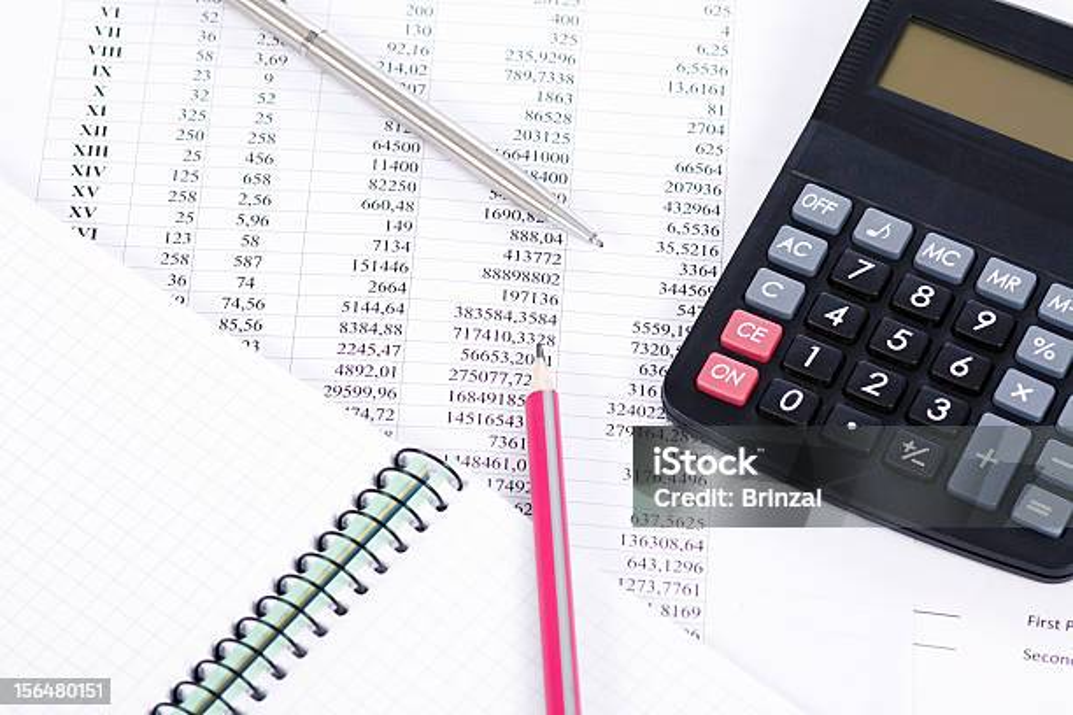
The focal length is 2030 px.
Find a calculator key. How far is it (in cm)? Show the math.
Pixel: (989, 461)
Edge pixels: (966, 500), (1012, 423)
Size in pixels = √((1012 − 966)² + (500 − 423)²) = 90 px
Real size ≈ 1.9 cm
Depth = focal length × real size ÷ size in pixels = 2030 × 1.9 ÷ 90 = 42.9 cm
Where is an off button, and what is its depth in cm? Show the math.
Pixel: (823, 209)
Edge pixels: (795, 204), (847, 218)
Size in pixels = √((847 − 795)² + (218 − 204)²) = 54 px
Real size ≈ 1.2 cm
Depth = focal length × real size ÷ size in pixels = 2030 × 1.2 ÷ 54 = 45.1 cm
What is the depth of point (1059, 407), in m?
0.441
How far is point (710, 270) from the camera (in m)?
0.474
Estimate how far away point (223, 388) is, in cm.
45.5
